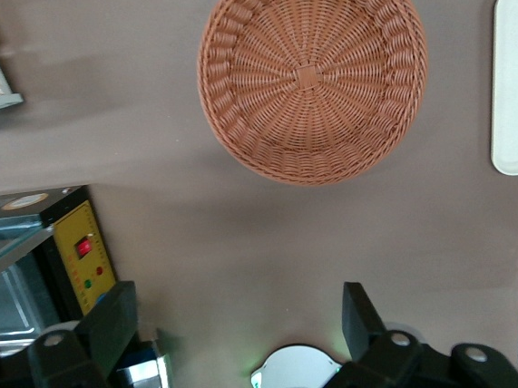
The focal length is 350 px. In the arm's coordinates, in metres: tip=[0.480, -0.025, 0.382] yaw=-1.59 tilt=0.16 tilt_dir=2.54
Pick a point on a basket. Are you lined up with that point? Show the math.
Basket: at (310, 66)
Where the gripper would land: (280, 136)
Offset right in the picture ~ 0.042 m
Offset up in the picture ~ 0.099 m
Picture right, in the arm's axes = (cos(yaw), sin(yaw)) = (cos(-1.59), sin(-1.59)) = (-0.019, -1.000)
Picture up, in the arm's axes = (-sin(yaw), cos(yaw)) = (1.000, -0.019)
Move = offset right * picture right + offset up * picture up = 0.042 * (-0.019, -1.000) + 0.099 * (1.000, -0.019) = (0.098, -0.044) m
New position = tip + move = (0.480, -0.025) + (0.098, -0.044) = (0.578, -0.069) m
Distance to move = sqrt(0.098**2 + (-0.044)**2) = 0.107 m
Lined up (within 0.02 m)? 0.107 >= 0.02, so no
